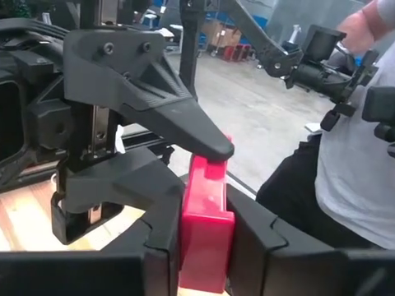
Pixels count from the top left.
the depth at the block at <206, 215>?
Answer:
7.4 cm
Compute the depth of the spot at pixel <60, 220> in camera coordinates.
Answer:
15.9 cm
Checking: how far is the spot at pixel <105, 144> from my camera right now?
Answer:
15.7 cm
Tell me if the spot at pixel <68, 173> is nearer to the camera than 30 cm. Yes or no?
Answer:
Yes
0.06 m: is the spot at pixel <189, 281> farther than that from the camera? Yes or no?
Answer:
Yes
